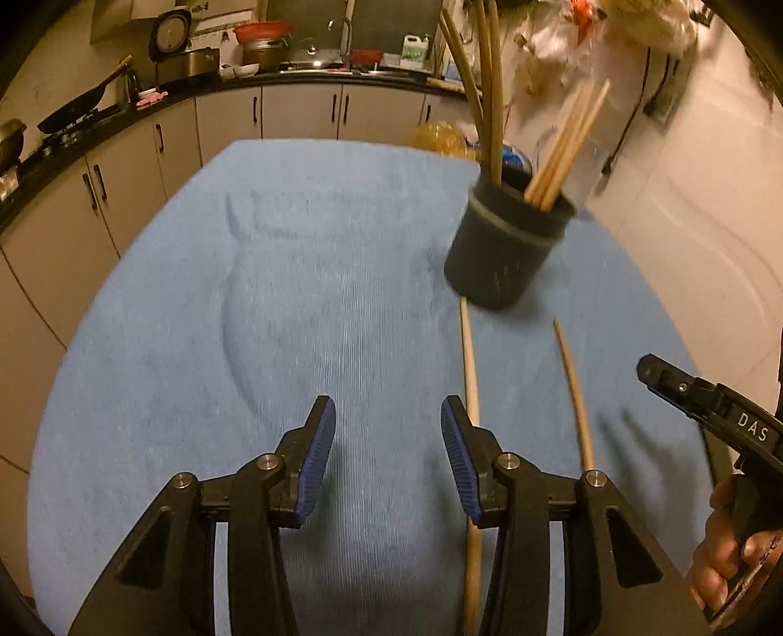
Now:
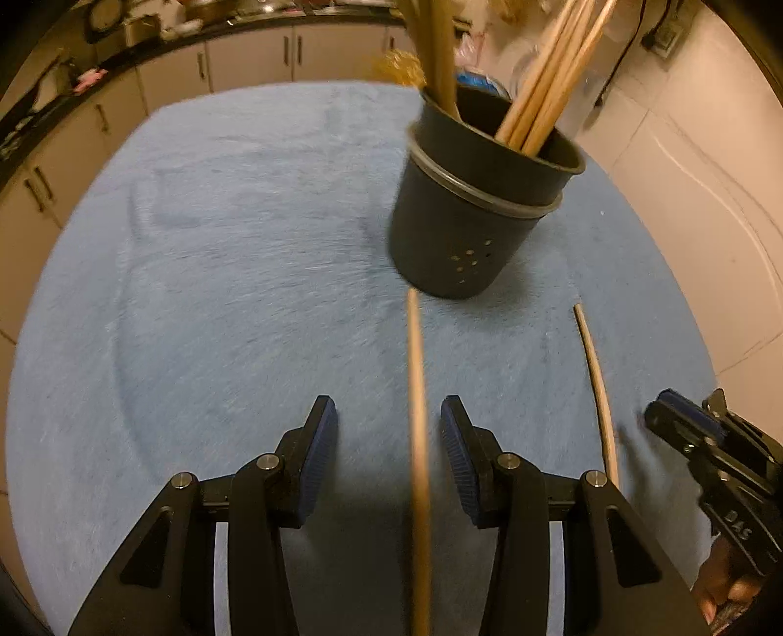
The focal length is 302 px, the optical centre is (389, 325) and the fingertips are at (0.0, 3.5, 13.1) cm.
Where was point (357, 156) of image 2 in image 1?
[417, 209]
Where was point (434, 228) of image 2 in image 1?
[483, 254]
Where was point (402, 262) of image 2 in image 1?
[457, 280]
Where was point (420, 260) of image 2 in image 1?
[471, 278]
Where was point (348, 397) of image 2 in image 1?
[414, 381]
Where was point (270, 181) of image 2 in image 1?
[350, 217]
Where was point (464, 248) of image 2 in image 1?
[502, 267]
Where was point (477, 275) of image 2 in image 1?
[509, 289]
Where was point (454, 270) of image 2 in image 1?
[494, 284]
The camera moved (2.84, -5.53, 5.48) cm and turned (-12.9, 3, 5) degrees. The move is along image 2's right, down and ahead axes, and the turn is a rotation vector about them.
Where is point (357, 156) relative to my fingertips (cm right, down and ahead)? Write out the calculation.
Same point in image 1: (417, 209)
Lens distortion: too large to triangulate
Estimated depth ≈ 23.4 cm
Right of the camera ≈ -2.8 cm
Down from the camera ≈ -14.9 cm
Offset = (right, down, depth) - fingertips = (-2.8, -14.9, 23.4) - (0.0, 3.5, 13.1) = (-2.8, -18.4, 10.3) cm
Is that point where the fingertips would close? no
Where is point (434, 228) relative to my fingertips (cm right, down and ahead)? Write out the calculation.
Same point in image 1: (483, 254)
Lens distortion: small
With the camera's turn undone = (483, 254) rotated by (12.9, -3, -5) degrees = (463, 171)
Shift in y = 171 - 228 = -57 px
Pixels from centre = 171 - 325 = -154 px
Depth = (focal length × move down - pixels from centre × move ahead) / shift = (302 × (-5.53) - (-154) × 5.48) / (-57) = (-1670.06 - (-843.92)) / (-57) = -826.14 / (-57) = 14.5 cm
Right of the camera ≈ 2.3 cm
Down from the camera ≈ -4.9 cm
Offset = (right, down, depth) - fingertips = (2.3, -4.9, 14.5) - (0.0, 3.5, 13.1) = (2.3, -8.4, 1.4) cm
Is that point where the fingertips would close? no
